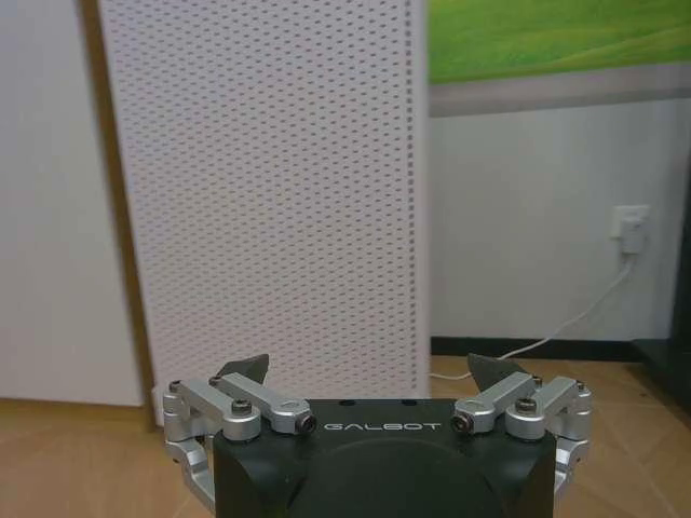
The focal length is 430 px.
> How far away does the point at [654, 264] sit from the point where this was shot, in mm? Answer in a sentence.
Measured from the camera, the point at [654, 264] is 1114 mm away.
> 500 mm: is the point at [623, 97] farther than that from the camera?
Yes.
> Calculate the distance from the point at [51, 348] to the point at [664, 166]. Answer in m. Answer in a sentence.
In the real scene, the point at [51, 348] and the point at [664, 166] are separated by 1.524 m, point to point.
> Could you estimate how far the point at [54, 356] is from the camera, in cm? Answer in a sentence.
The point at [54, 356] appears at a camera distance of 93.2 cm.
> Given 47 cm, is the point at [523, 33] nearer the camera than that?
No.
